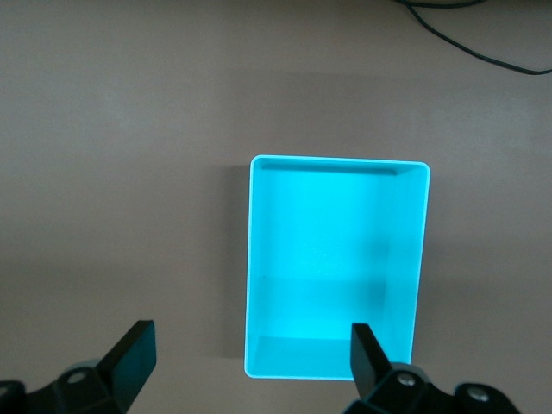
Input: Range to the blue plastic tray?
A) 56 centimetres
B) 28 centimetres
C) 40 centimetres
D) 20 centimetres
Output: A
